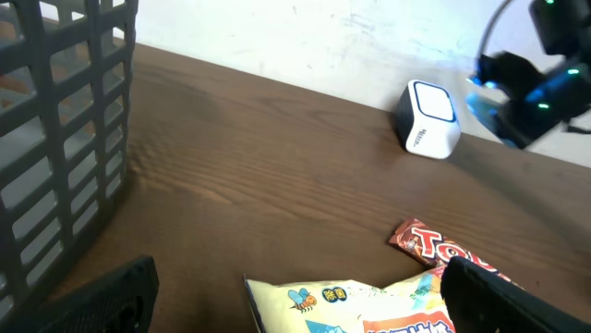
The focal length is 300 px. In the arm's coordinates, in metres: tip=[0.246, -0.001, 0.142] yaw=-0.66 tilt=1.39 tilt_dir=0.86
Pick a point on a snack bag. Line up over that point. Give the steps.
Snack bag: pixel (417, 240)
Spot straight below the gripper: below the picture
Gap right in the picture ≈ 0.172 m
Gap up in the picture ≈ 0.156 m
Picture right, in the arm's axes = (cos(yaw), sin(yaw)) = (cos(-0.66), sin(-0.66)) = (0.790, -0.613)
Picture up, in the arm's axes = (-sin(yaw), cos(yaw)) = (0.613, 0.790)
Move = gap right · picture right + gap up · picture up = 0.172 · (0.790, -0.613) + 0.156 · (0.613, 0.790) = (0.232, 0.018) m
New position = tip + move = (0.246, -0.001) + (0.232, 0.018) = (0.478, 0.017) m
Distance to move = √(0.232² + 0.018²) = 0.233 m
Lined up before the move (within 0.02 m)? 0.233 ≥ 0.02, so no
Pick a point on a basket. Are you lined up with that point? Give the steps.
Basket: pixel (75, 188)
Spot straight below the gripper: below the picture
Gap right in the picture ≈ -0.119 m
Gap up in the picture ≈ 0.076 m
Picture right, in the arm's axes = (cos(yaw), sin(yaw)) = (cos(-0.66), sin(-0.66)) = (0.790, -0.613)
Picture up, in the arm's axes = (-sin(yaw), cos(yaw)) = (0.613, 0.790)
Move = gap right · picture right + gap up · picture up = -0.119 · (0.790, -0.613) + 0.076 · (0.613, 0.790) = (-0.047, 0.133) m
New position = tip + move = (0.246, -0.001) + (-0.047, 0.133) = (0.199, 0.132) m
Distance to move = √((-0.047)² + 0.133²) = 0.141 m
Lined up (within 0.02 m)? 0.141 ≥ 0.02, so no
